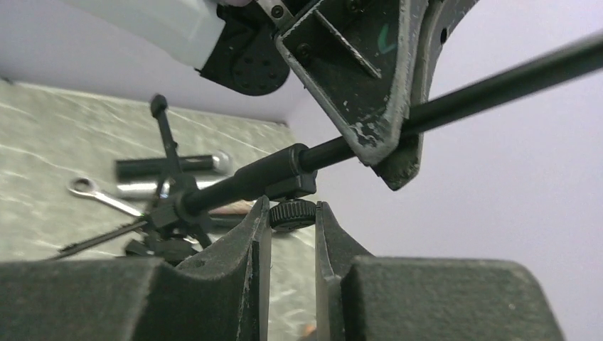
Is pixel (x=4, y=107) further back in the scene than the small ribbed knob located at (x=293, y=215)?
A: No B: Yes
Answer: B
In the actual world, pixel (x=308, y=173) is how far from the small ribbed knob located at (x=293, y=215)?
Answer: 0.024m.
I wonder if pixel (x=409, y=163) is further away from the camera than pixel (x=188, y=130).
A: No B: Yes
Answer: A
